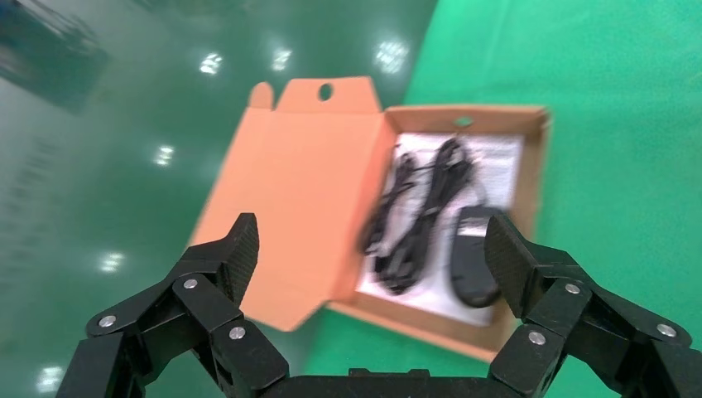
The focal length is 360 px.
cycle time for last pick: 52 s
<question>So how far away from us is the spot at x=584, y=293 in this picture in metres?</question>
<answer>It's 0.101 metres away.</answer>
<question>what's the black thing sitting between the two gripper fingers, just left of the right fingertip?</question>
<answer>It looks like a black computer mouse.</answer>
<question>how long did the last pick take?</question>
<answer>The last pick took 52 s.</answer>
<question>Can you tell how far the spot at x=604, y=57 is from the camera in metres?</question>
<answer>Maybe 0.371 metres.</answer>
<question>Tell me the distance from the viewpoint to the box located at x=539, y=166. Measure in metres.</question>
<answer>The depth is 0.365 metres.</answer>
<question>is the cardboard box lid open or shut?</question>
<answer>open</answer>
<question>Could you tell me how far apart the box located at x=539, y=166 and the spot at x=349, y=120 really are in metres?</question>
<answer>About 0.252 metres apart.</answer>
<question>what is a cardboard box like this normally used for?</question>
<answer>packing and shipping items</answer>
